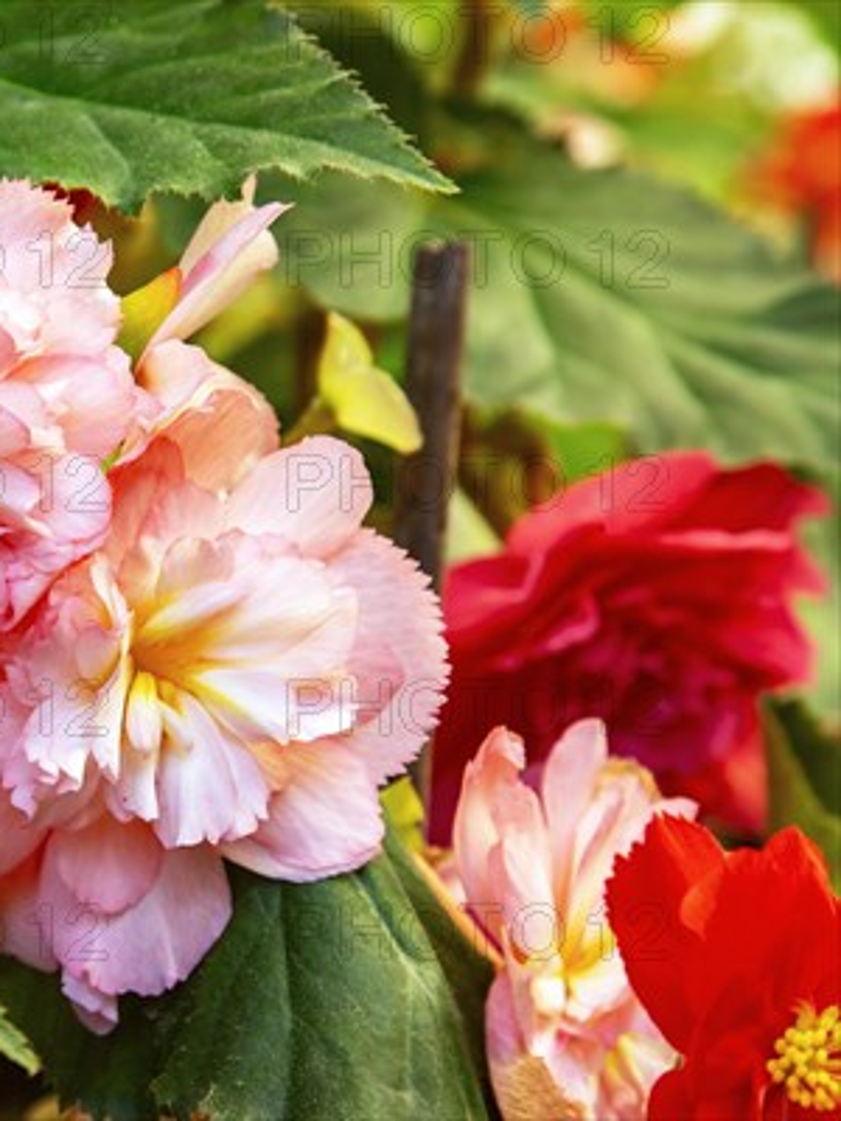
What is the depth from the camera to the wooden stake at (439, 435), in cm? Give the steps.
Edge pixels: (456, 240), (435, 592)
True size across the view ≈ 7.3 cm
Apparent size = sqrt((456 - 435)^2 + (592 - 240)^2) = 353 px
Focal length ≈ 4660 px
Depth = focal length * true size / apparent size = 4660 * 7.3 / 353 = 96.4 cm
